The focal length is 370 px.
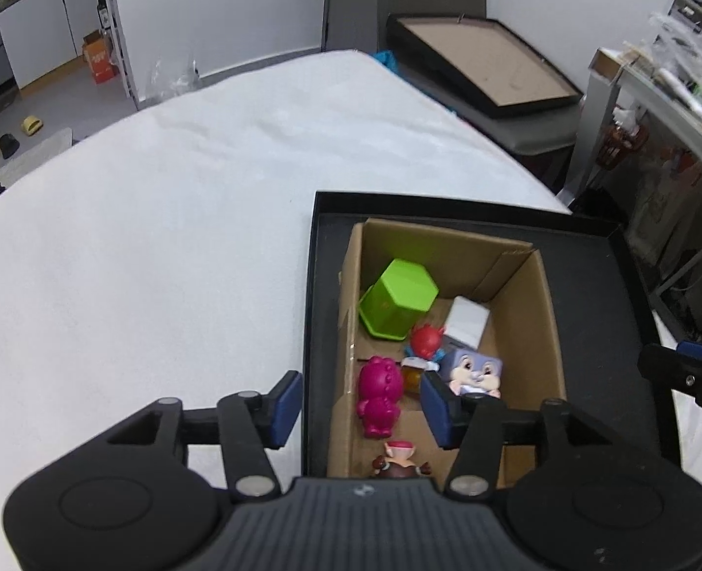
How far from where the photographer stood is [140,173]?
1.469 ft

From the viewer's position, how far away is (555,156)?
2.169 feet

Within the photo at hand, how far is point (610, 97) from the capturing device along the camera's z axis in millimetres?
373

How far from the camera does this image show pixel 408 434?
288 mm

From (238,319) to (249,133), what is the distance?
12.16 inches

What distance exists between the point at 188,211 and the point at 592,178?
33.32 inches

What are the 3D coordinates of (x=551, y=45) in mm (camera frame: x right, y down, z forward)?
(552, -671, 740)

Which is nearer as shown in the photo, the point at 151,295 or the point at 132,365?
the point at 132,365

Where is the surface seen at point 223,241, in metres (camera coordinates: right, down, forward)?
(-0.145, -0.050, 0.395)

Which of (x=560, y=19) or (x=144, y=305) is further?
(x=560, y=19)

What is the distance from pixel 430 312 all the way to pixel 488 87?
0.585 metres

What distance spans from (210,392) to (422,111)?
0.528 m

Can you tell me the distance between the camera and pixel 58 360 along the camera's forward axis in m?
0.298

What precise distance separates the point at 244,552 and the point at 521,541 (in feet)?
0.140

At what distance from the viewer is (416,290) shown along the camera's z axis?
30.0 cm

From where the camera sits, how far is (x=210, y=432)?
0.091 m

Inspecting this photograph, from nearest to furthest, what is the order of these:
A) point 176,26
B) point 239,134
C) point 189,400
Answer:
point 189,400 → point 239,134 → point 176,26

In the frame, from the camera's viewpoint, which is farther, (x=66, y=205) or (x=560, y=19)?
(x=560, y=19)

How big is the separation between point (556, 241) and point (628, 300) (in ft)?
0.445

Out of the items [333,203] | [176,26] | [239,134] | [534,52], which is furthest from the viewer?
[176,26]

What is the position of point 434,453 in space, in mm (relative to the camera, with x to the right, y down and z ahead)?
(70, 141, 280)

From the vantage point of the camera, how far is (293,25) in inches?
54.93

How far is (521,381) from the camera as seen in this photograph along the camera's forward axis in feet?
0.928
